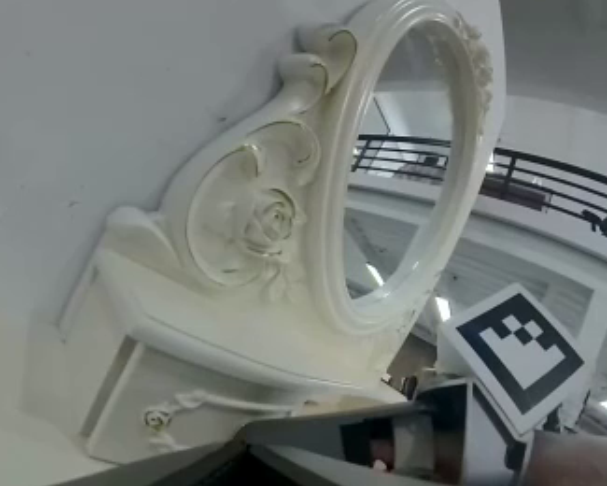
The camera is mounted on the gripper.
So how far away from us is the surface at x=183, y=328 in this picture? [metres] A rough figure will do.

about 0.12 metres

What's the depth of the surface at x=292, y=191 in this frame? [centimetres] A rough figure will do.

about 31 centimetres

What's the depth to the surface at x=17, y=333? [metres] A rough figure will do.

about 0.14 metres

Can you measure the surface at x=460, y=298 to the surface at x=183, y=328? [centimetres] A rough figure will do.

about 477 centimetres

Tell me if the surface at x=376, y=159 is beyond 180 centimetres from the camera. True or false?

true

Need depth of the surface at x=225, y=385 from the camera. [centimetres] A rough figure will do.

about 14 centimetres

